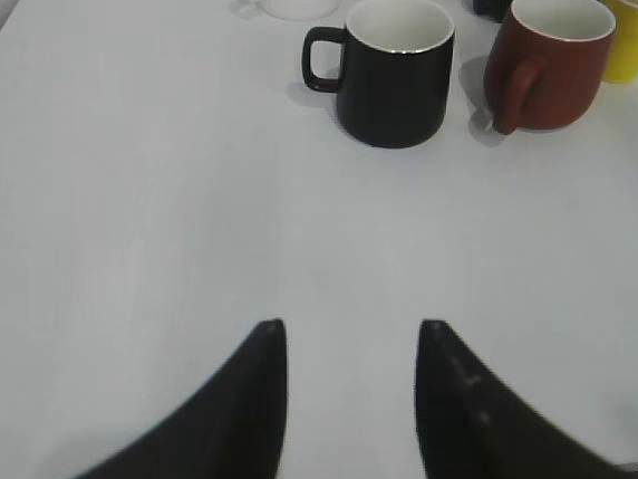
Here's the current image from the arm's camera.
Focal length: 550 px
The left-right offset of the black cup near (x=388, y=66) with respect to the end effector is 3.1 cm to the right.
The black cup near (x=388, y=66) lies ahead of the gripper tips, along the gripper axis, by 29.7 cm.
